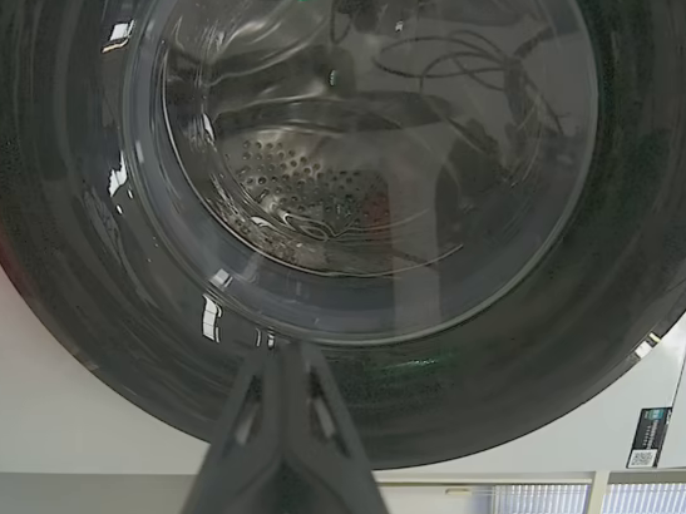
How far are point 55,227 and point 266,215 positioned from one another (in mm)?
134

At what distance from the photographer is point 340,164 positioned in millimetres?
397

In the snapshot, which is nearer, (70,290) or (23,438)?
(70,290)

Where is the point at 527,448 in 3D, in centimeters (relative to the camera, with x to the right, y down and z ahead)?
(13.9, 14.6, 47.7)

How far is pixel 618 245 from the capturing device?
1.208ft

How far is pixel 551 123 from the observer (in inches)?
14.36

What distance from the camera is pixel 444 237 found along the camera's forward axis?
0.407 meters

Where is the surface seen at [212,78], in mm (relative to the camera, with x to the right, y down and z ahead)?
(-81, -111, 375)

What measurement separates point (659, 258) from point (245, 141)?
0.257m

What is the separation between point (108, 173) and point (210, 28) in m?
0.107

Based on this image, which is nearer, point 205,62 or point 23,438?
point 205,62

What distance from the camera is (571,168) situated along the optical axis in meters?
0.371

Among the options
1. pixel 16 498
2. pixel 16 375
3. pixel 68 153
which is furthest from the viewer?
pixel 16 498

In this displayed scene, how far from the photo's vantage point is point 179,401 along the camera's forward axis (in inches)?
16.12

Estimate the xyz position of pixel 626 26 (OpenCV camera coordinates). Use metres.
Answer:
(0.142, -0.115, 0.314)

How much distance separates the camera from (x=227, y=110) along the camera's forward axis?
385mm

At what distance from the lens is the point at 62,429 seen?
1.576 feet

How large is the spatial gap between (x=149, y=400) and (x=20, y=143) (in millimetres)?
186

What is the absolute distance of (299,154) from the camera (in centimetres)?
39.7

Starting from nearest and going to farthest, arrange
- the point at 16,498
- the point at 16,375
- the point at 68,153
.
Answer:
the point at 68,153 → the point at 16,375 → the point at 16,498

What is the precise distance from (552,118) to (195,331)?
258 millimetres

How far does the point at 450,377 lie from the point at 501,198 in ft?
0.398

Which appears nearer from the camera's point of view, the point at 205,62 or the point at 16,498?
the point at 205,62
